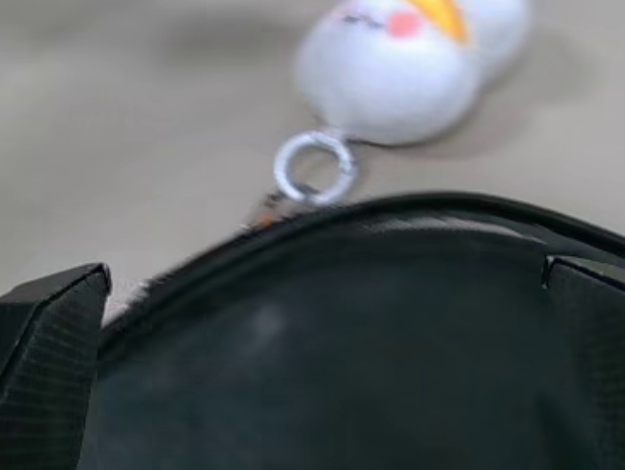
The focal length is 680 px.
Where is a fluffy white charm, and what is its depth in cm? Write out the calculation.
Position in the image: (395, 65)
Endpoints: (328, 14), (446, 128)
Size in pixels = sqrt((446 - 328)^2 + (128 - 14)^2) = 164 px
Physical size: about 4.6 cm
Depth = focal length * physical size / size in pixels = 680 * 4.6 / 164 = 19.1 cm
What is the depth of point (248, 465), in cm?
13.5
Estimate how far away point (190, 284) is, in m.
0.162
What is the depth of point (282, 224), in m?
0.172
